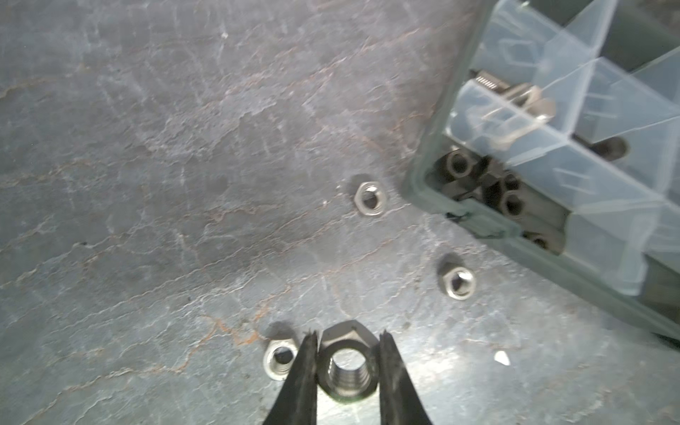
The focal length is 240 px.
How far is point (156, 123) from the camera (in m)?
0.174
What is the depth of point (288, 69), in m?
0.190
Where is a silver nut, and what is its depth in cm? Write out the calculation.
Location: (282, 350)
Edges: (270, 377), (287, 339)
Apparent size = √((287 − 270)² + (377 − 339)²) = 42 px
Real size ≈ 2.7 cm
Depth = focal length × real size ÷ apparent size = 240 × 2.7 ÷ 42 = 15.4 cm
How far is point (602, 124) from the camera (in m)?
0.193
